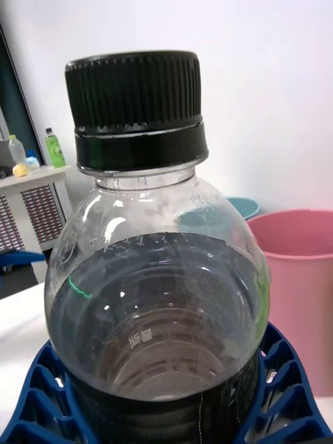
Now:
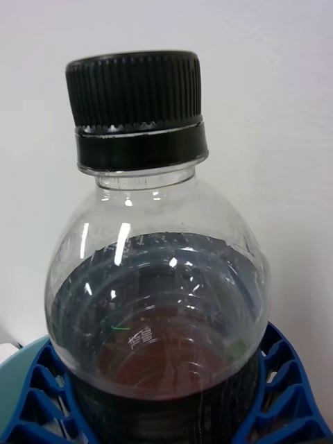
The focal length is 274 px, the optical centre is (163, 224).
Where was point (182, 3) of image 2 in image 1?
out of view
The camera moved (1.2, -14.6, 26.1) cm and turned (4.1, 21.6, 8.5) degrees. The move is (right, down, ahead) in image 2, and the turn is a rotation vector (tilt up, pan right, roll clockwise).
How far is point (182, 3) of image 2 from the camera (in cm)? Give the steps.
Same point in image 1: out of view, so can't triangulate
Depth by eye ≈ 24.6 cm
